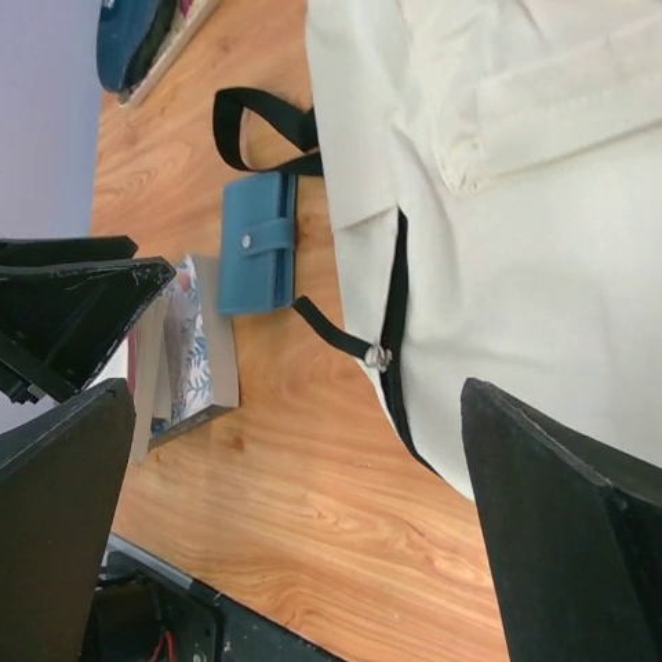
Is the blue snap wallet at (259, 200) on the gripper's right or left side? Easy: left.
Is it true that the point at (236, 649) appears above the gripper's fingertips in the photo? No.
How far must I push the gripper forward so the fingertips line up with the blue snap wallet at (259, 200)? That'd be 265 mm.
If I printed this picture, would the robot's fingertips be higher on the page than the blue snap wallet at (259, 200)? No.
